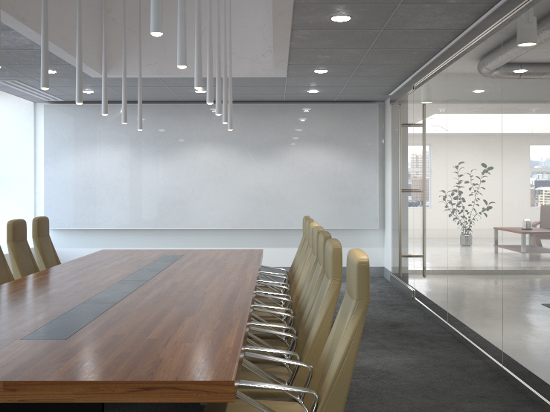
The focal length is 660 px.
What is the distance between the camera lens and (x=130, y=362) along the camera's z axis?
10.8 ft

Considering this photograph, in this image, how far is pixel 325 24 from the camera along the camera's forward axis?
692cm

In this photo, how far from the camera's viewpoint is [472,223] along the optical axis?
715 centimetres

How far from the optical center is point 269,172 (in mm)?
12998

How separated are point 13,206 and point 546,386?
10.9 m

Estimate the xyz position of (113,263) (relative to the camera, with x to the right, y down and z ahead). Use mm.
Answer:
(-1873, 668, 7681)

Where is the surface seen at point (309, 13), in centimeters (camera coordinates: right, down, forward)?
(35, -191, 649)

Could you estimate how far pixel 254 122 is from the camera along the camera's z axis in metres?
13.0

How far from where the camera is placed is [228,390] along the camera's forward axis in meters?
2.99

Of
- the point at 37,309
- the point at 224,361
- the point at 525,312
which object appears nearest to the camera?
the point at 224,361

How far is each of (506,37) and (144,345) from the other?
173 inches

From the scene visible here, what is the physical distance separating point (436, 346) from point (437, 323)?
1.26 metres

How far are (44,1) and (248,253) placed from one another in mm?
4283

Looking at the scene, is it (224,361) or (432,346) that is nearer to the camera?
(224,361)

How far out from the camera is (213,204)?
13.0m

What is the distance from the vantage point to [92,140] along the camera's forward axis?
1299 cm

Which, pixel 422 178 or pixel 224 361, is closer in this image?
pixel 224 361

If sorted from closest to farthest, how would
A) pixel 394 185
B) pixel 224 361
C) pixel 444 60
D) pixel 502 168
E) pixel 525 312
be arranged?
pixel 224 361 < pixel 525 312 < pixel 502 168 < pixel 444 60 < pixel 394 185

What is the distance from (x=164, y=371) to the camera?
314cm

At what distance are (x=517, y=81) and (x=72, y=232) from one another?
983cm

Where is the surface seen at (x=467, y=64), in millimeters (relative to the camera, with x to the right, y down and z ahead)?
(2141, -1575, 7288)

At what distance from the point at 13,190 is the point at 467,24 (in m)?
9.70

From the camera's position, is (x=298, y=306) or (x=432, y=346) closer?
(x=298, y=306)
